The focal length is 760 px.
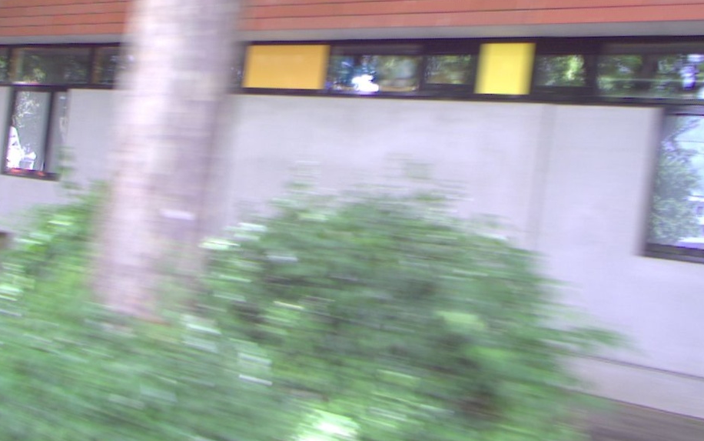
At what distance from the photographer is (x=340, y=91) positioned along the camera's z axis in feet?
33.5

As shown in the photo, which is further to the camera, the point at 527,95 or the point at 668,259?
the point at 527,95

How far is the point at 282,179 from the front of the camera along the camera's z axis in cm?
1045

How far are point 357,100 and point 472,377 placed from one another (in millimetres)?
6579

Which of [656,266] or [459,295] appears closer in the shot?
[459,295]

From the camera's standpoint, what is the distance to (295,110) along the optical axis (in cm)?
1043

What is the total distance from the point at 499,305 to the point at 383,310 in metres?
0.61

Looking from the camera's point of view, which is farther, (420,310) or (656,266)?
(656,266)

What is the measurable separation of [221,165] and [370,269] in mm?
1031

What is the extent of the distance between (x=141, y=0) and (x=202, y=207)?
93 centimetres

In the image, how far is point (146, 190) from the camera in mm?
3199

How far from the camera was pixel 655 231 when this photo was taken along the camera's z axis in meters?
8.33

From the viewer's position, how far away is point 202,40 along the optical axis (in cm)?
328

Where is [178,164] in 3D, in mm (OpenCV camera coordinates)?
(-748, -232, 3220)

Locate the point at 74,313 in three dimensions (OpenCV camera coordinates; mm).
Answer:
(-1349, 436, 3584)

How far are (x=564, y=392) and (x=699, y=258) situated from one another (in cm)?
491

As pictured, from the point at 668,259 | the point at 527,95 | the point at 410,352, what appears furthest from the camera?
the point at 527,95

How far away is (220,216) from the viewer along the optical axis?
136 inches

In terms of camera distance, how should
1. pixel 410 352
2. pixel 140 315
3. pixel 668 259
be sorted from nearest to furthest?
pixel 140 315, pixel 410 352, pixel 668 259

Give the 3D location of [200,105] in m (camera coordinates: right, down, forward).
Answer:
(-0.66, -0.48, 3.26)

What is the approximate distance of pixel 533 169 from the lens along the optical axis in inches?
350

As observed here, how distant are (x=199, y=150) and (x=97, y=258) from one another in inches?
32.9

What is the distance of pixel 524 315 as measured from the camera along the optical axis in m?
3.71
